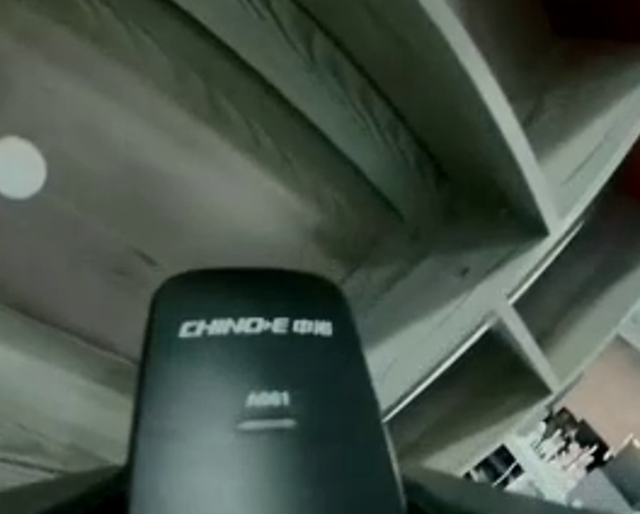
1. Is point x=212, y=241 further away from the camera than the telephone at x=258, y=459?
Yes
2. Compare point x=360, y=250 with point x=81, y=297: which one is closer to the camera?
Point x=81, y=297
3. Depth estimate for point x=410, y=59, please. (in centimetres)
About 19.9 centimeters
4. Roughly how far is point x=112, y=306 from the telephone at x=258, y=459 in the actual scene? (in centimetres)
About 28.3 centimeters
